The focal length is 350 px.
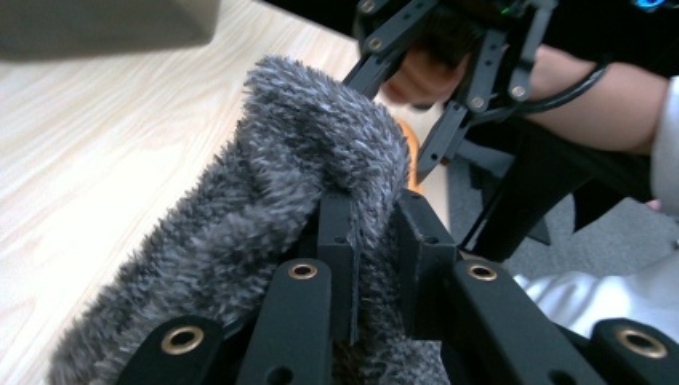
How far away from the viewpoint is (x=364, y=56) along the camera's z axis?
0.17 m

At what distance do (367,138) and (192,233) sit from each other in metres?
0.05

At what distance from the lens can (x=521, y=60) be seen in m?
0.17

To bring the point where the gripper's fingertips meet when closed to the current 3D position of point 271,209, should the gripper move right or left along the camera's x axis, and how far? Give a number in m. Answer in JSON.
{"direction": "left", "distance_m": 0.025}

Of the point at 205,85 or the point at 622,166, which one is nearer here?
the point at 205,85

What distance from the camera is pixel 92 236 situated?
0.664 ft

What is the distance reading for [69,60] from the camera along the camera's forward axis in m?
0.29

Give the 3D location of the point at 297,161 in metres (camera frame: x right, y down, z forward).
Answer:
(-0.010, -0.008, 0.084)

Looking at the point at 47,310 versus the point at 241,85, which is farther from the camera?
the point at 241,85

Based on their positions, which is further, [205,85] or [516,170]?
[516,170]

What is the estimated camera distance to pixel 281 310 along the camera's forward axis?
0.06 meters

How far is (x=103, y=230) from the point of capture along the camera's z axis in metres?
0.21

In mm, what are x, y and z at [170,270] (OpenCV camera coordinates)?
(-41, 19, 85)

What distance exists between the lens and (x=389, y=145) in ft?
0.27

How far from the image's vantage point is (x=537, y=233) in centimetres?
139.8

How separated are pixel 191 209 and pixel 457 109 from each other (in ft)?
0.40

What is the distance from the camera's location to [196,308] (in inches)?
3.25

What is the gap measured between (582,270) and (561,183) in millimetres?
1179

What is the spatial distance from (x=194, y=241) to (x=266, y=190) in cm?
2.3

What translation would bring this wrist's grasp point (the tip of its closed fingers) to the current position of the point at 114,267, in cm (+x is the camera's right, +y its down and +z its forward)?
(-13.7, 3.5, 8.2)

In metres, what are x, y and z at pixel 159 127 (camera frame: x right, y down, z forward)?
(-0.143, -0.052, 0.275)

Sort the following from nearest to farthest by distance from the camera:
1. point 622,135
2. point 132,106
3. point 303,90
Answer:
1. point 303,90
2. point 132,106
3. point 622,135

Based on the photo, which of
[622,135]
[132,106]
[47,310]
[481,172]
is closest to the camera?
[47,310]

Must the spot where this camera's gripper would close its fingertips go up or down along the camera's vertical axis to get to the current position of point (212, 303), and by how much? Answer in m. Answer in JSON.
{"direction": "down", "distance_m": 0.019}

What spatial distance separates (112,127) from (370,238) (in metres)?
0.26

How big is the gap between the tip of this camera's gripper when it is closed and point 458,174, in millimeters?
1525
